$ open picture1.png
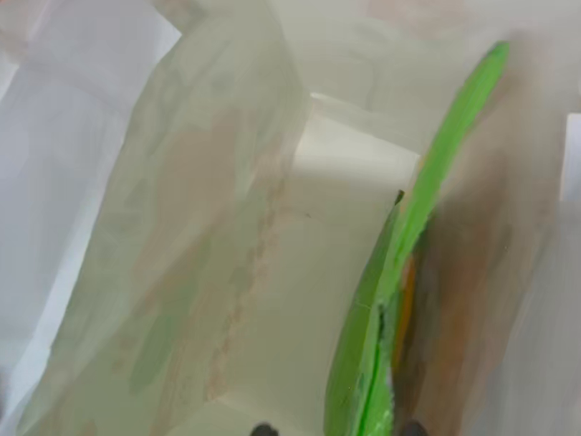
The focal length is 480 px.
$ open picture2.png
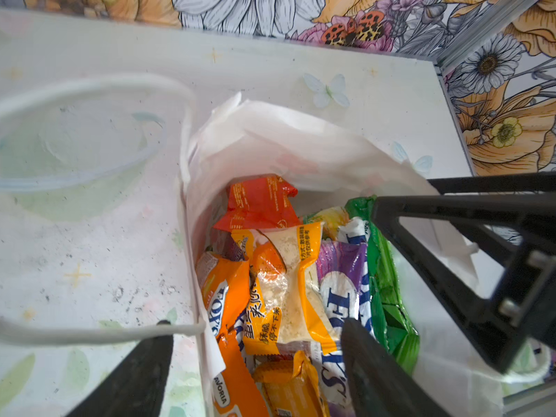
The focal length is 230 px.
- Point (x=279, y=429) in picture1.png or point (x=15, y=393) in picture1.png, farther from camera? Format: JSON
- {"result": "point (x=279, y=429) in picture1.png"}
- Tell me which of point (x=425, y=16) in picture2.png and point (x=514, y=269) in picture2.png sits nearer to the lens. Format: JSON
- {"result": "point (x=514, y=269) in picture2.png"}
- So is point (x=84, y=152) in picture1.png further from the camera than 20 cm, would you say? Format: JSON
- {"result": false}
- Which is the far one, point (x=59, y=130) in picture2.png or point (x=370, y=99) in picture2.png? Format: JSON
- {"result": "point (x=370, y=99) in picture2.png"}
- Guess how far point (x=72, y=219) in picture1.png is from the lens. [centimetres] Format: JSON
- {"result_cm": 15.4}
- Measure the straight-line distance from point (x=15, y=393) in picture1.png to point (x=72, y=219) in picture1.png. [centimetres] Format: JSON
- {"result_cm": 5.0}
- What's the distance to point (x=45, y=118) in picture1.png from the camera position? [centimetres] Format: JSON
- {"result_cm": 13.7}
